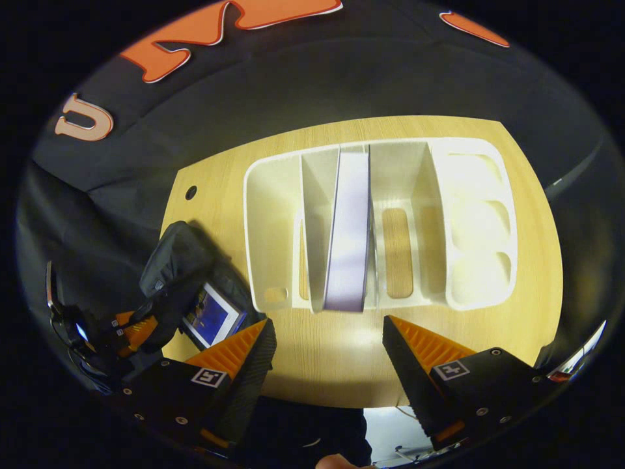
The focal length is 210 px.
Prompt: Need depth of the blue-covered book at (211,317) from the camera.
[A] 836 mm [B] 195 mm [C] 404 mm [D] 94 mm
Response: C

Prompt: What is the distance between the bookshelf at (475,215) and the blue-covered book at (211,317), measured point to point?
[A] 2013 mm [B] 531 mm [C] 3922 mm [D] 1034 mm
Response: B

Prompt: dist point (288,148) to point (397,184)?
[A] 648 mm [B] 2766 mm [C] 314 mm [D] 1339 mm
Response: C

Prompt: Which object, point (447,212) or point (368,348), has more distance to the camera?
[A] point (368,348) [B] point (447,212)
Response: A

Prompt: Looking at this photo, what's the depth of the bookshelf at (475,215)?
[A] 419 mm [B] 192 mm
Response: B

